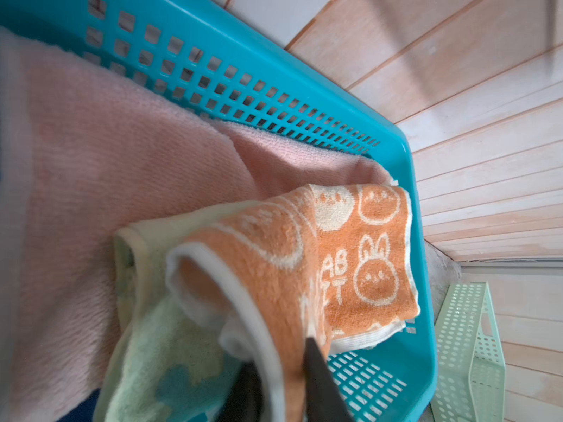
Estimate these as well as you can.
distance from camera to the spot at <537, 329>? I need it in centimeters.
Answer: Around 65.0 centimeters.
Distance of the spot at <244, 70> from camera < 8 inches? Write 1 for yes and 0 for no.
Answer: 1
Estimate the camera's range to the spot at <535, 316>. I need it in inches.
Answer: Roughly 25.9 inches from the viewpoint.
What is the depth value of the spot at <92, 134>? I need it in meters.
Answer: Somewhere near 0.101 meters.
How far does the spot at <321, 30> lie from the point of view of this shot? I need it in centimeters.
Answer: It's roughly 17.4 centimeters from the lens.
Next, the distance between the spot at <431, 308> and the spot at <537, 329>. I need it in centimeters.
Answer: About 70.5 centimeters apart.
